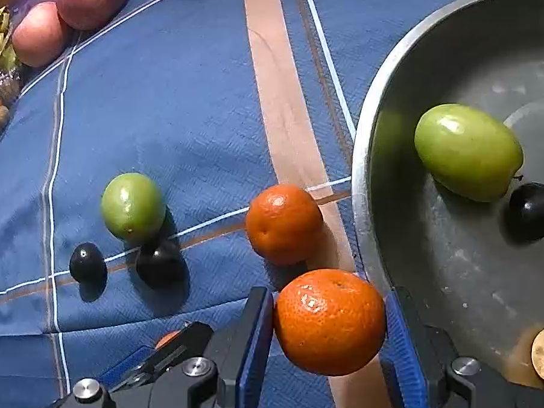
Euclidean the green fruit at (473,154)–the dark fruit at (537,210): 40 millimetres.
the smaller orange at (285,221) width estimate: 35 millimetres.
Distance (the bigger orange at (328,314), the smaller orange at (285,221)): 57 millimetres.
camera depth of the bigger orange at (328,314): 111 millimetres.
